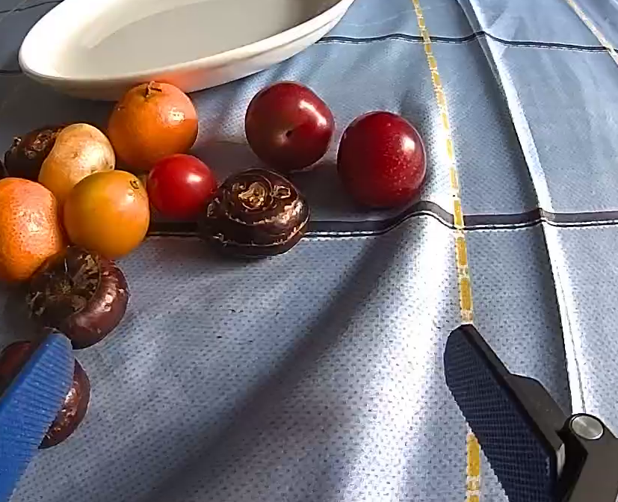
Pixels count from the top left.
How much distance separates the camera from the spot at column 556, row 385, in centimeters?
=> Approx. 14.1 centimeters
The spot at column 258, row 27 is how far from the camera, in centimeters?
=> Approx. 30.1 centimeters
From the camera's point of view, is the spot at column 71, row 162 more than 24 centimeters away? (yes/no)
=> No
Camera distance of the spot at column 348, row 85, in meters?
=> Approx. 0.256 meters
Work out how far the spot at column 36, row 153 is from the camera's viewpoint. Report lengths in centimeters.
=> Approx. 20.9 centimeters
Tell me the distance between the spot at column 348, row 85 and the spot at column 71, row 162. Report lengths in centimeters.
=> Approx. 16.0 centimeters
